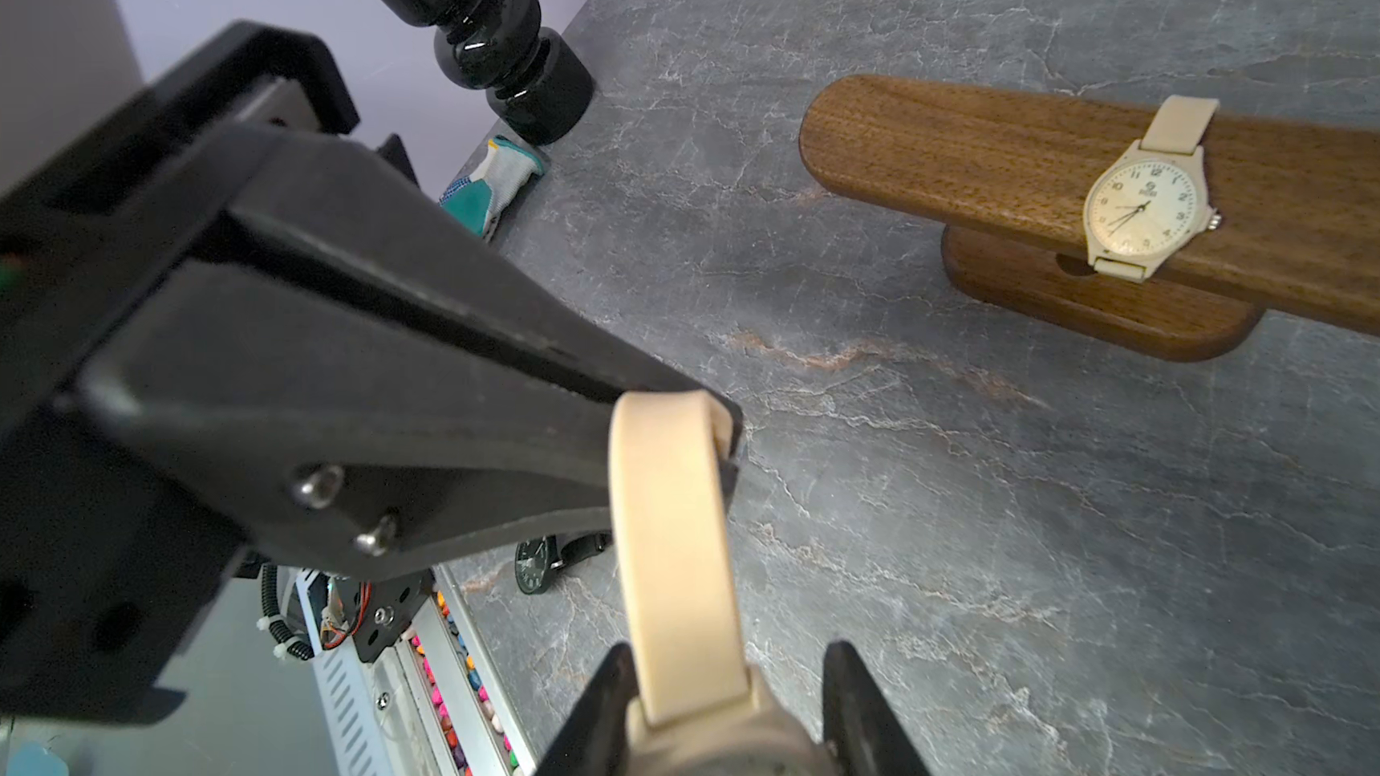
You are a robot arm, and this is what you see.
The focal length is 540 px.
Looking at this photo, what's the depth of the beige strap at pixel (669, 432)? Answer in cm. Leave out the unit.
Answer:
7.2
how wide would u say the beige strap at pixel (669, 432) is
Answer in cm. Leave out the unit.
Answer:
1.4
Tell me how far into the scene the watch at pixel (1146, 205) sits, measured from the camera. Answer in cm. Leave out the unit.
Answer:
17.2
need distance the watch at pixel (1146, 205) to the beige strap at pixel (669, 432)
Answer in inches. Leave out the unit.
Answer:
7.2
